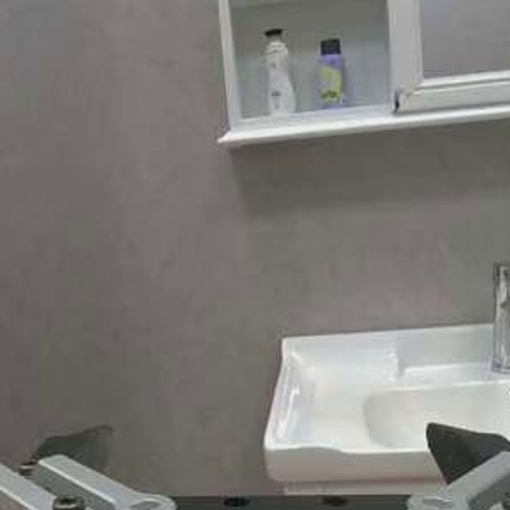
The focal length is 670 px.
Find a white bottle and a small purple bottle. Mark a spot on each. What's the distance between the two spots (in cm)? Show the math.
White bottle: pixel (279, 84), depth ≈ 114.5 cm
Small purple bottle: pixel (329, 69), depth ≈ 113.4 cm
Gap across the image ≈ 8.6 cm
Depth gap = 114.5 - 113.4 = 1.1 cm
Total distance = √(gap across the image² + depth gap²) = √(8.6² + 1.1²) = 8.7 cm
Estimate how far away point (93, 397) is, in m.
1.367
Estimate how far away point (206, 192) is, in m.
1.266
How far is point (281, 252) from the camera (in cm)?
126.6
